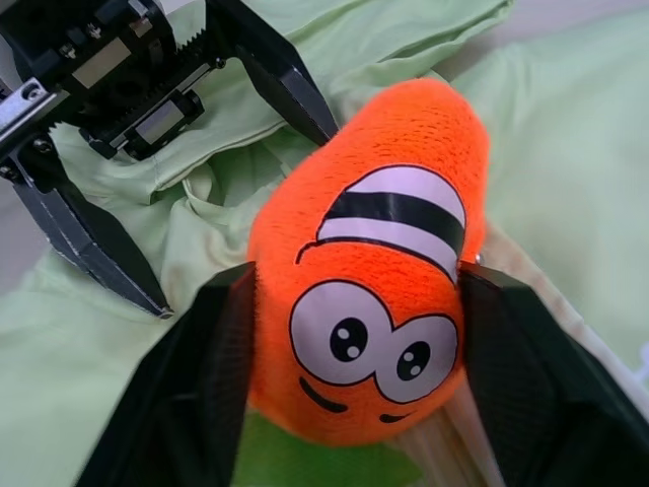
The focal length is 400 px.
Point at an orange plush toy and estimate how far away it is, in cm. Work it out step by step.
Pixel: (359, 242)
Endpoints: (333, 444), (392, 88)
Size in pixels = sqrt((392 - 333)^2 + (444 - 88)^2) = 361 px
Actual size ≈ 8.3 cm
Distance from the camera = focal length * actual size / size in pixels = 400 * 8.3 / 361 = 9.2 cm
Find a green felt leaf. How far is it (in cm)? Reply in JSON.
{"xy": [379, 467], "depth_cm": 8.9}
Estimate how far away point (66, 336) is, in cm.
14.1
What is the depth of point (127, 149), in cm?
16.3
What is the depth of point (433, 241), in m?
0.085
